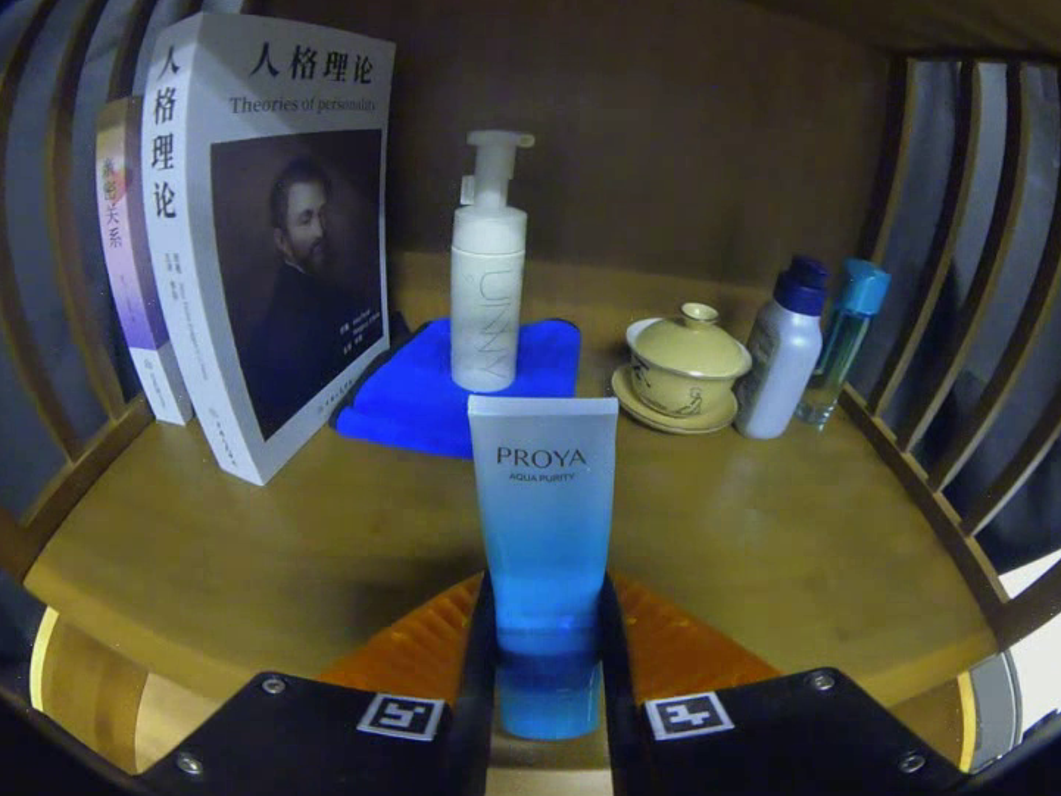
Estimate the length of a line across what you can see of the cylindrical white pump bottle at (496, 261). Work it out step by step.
Real size ≈ 4.1 cm
Edge pixels: (451, 259), (525, 263)
Apparent size = √((525 − 451)² + (263 − 259)²) = 74 px
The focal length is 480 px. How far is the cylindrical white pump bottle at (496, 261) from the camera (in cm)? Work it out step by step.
Distance from the camera = focal length × real size / apparent size = 480 × 4.1 / 74 = 26.6 cm
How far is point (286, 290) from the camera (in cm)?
21.4
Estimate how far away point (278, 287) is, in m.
0.208
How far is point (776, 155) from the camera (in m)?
0.304
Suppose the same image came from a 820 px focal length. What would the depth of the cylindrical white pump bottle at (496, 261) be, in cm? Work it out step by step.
Distance from the camera = focal length × real size / apparent size = 820 × 4.1 / 74 = 45.4 cm
